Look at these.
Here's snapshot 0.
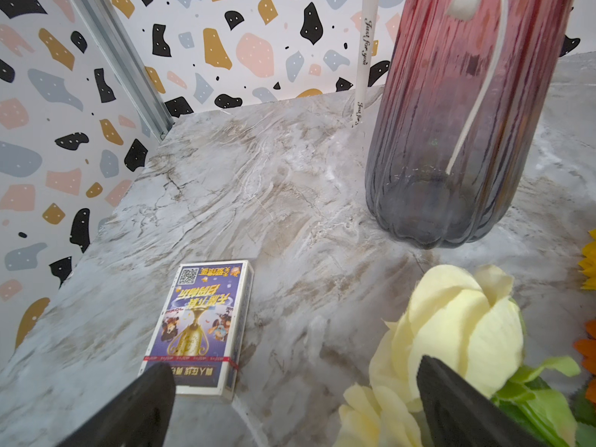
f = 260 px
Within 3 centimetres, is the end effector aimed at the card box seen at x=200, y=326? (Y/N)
N
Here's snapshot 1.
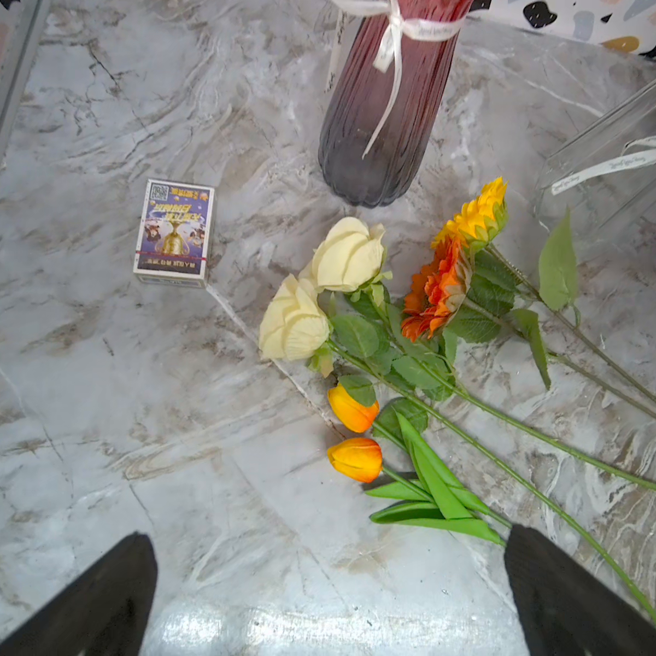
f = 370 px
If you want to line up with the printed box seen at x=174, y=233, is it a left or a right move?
Left
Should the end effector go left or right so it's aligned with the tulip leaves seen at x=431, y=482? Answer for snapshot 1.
Right
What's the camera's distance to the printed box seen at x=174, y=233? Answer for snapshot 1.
Approx. 33.2 centimetres
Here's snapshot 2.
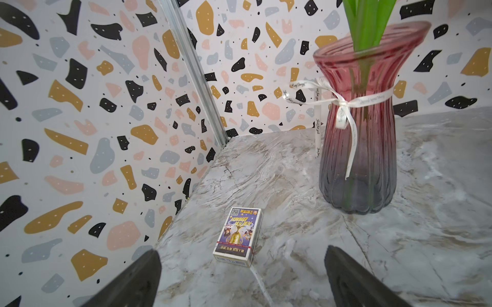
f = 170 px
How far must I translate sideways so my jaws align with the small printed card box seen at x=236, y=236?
Left by 1.0 centimetres
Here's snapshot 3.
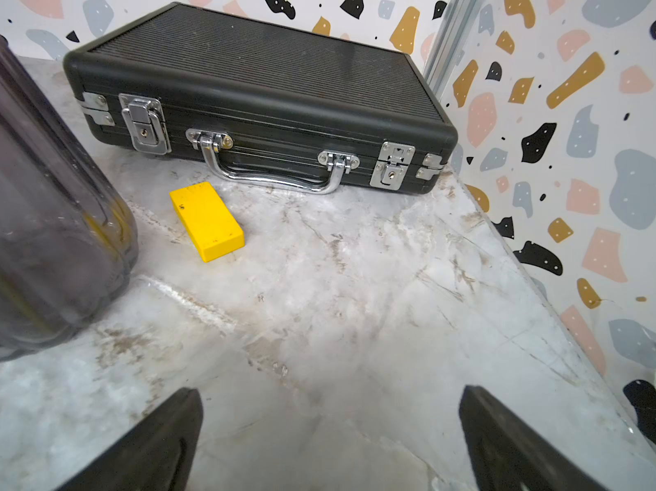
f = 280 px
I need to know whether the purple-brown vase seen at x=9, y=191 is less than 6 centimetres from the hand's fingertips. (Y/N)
N
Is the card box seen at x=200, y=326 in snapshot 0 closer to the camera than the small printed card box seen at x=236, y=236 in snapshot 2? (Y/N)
Y
